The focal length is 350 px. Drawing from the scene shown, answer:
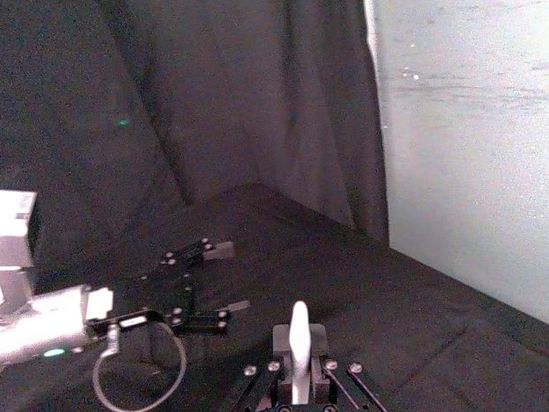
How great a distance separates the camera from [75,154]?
2.188ft

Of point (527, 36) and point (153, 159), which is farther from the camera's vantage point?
point (153, 159)

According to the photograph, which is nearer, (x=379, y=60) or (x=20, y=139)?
(x=20, y=139)

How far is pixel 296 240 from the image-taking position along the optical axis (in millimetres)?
594

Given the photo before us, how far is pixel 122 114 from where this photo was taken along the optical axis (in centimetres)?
68.0

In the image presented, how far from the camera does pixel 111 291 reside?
1.147 ft

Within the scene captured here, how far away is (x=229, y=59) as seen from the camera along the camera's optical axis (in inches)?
28.46

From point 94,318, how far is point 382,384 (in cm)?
28.9

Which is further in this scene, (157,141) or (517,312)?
(157,141)

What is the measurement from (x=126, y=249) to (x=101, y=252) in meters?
0.062

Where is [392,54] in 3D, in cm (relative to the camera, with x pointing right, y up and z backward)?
(24.9, 32.0, -72.6)

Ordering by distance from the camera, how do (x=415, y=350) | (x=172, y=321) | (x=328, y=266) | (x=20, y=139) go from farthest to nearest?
(x=20, y=139)
(x=328, y=266)
(x=415, y=350)
(x=172, y=321)

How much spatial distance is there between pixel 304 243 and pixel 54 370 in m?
0.390

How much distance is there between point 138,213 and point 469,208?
2.344 ft

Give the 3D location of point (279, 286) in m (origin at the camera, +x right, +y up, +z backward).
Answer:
(0.008, -0.117, -0.499)

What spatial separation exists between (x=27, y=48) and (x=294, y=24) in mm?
493

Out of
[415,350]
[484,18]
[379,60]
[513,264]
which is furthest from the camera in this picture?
[379,60]

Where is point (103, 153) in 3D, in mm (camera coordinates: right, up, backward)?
(-343, 106, -689)

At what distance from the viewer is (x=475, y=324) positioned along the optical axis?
37.4 centimetres

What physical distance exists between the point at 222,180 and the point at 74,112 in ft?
1.105

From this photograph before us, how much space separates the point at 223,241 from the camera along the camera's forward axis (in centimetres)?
64.2

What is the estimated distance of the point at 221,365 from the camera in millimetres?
404

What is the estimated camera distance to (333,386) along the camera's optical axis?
0.135 m
